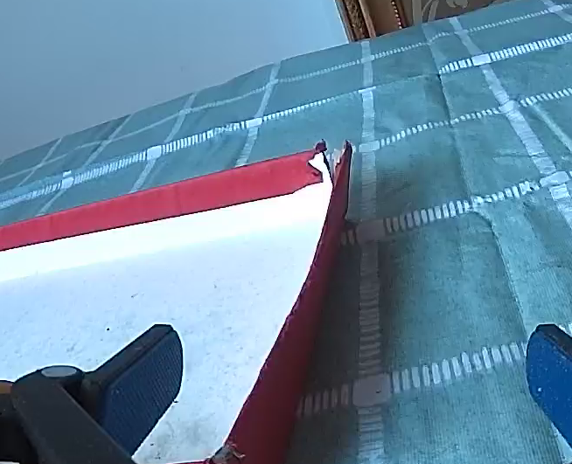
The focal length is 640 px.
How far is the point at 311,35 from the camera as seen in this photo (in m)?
0.880

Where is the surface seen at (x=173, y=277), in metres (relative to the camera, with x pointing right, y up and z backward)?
(-0.056, -0.023, -0.323)

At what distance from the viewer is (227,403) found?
230 mm

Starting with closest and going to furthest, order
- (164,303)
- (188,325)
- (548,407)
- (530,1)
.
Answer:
(548,407) → (188,325) → (164,303) → (530,1)

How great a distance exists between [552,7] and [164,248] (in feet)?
1.318

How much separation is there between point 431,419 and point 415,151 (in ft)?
0.660

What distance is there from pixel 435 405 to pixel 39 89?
2.735 ft

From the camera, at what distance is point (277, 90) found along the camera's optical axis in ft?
1.864

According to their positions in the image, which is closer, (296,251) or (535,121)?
(296,251)

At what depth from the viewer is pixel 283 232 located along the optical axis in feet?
1.051

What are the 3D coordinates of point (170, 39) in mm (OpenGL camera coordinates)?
(-163, 262, -869)

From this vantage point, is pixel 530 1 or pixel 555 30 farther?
pixel 530 1

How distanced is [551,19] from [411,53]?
124 mm

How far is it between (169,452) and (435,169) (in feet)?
0.646

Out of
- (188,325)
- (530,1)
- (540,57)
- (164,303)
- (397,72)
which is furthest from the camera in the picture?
(530,1)

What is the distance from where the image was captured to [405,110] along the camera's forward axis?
16.66 inches

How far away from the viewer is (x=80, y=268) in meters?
0.367

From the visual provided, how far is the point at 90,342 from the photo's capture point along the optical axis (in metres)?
0.299

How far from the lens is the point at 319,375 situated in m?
0.227

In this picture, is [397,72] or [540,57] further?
[397,72]

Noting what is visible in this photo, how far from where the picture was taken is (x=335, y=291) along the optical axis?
0.269m

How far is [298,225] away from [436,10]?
63.1 centimetres

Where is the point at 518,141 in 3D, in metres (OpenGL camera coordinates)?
(0.122, 0.047, -0.327)
